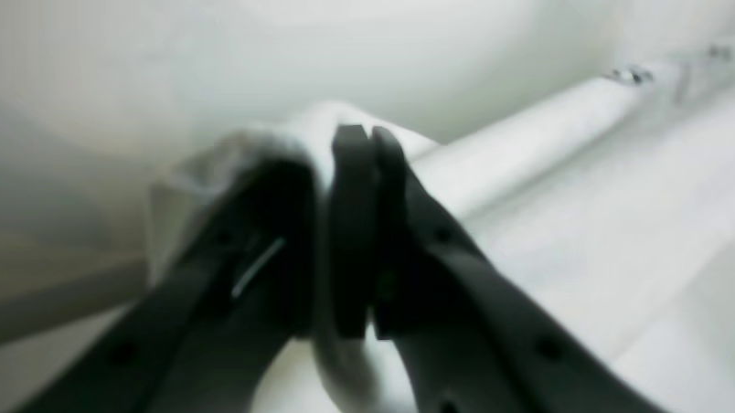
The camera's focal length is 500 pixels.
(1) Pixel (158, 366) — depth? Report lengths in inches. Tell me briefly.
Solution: Relative to the camera, pixel (158, 366) sits at a depth of 2.4 in.
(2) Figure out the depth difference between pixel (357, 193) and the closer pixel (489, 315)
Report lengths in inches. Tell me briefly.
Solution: The distance from the camera to pixel (357, 193) exceeds that to pixel (489, 315) by 1.0 in.
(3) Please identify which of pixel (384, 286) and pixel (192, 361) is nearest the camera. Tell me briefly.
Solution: In the depth comparison of pixel (384, 286) and pixel (192, 361), the closer one is pixel (192, 361).
